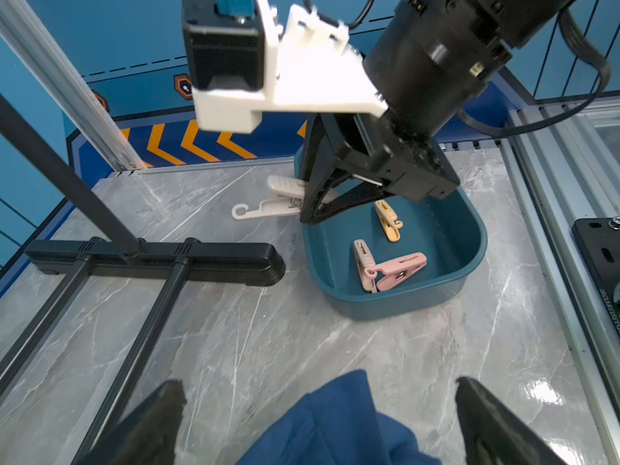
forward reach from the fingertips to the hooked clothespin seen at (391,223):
10in.
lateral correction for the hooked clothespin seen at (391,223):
Right.
